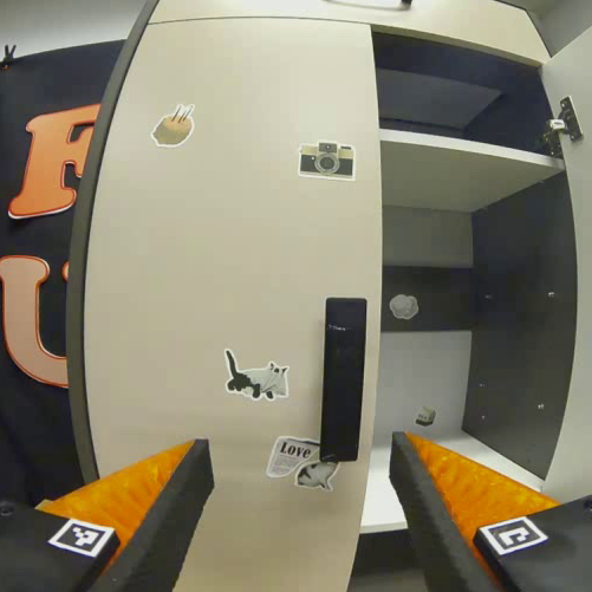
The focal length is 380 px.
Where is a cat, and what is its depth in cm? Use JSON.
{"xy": [259, 381], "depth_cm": 30.1}
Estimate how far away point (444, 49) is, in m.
0.387
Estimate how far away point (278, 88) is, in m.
0.330
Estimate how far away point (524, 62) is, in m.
0.375
